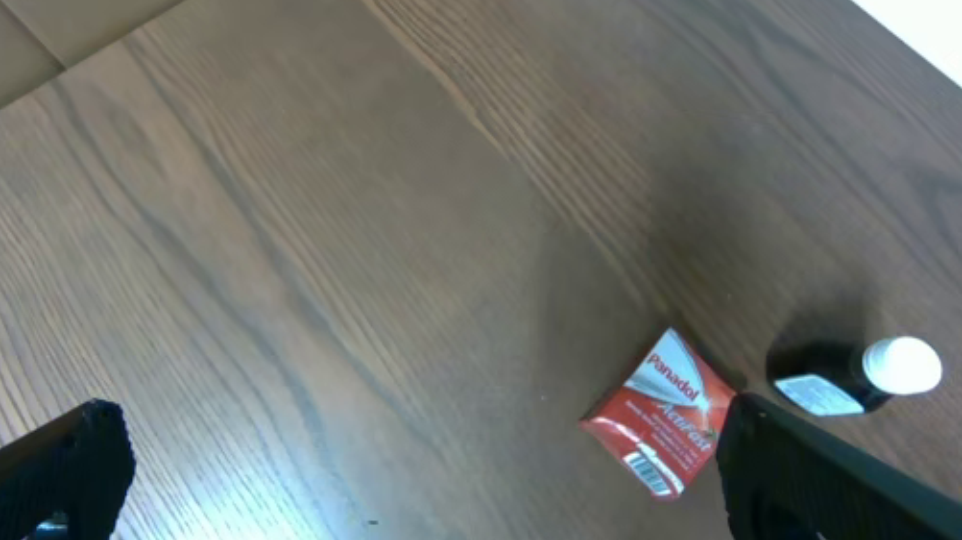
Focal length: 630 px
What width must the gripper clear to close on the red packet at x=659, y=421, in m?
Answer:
Around 0.084 m.
